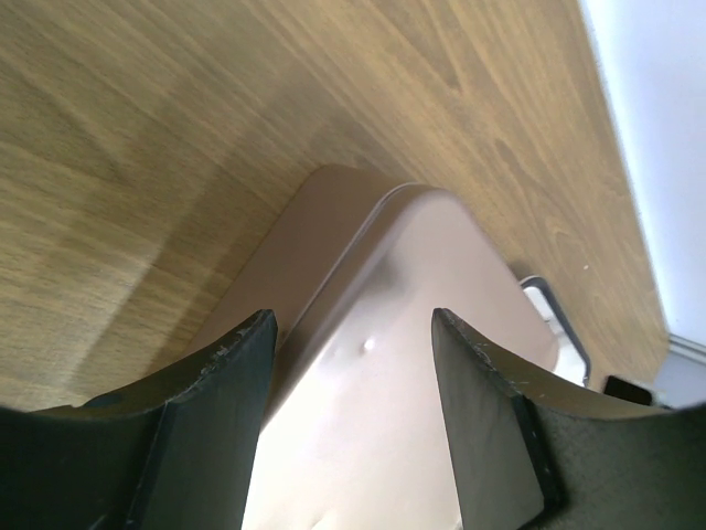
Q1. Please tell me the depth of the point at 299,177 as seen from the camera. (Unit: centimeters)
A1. It's roughly 19.7 centimeters from the lens.

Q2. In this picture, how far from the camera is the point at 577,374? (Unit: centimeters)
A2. The point at 577,374 sits about 48.0 centimeters away.

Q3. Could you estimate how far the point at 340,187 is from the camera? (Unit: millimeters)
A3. Around 181 millimeters.

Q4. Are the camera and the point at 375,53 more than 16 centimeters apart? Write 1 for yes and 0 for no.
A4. 1

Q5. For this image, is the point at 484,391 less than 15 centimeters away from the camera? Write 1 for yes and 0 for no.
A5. 1

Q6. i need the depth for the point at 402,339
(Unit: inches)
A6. About 6.5 inches.

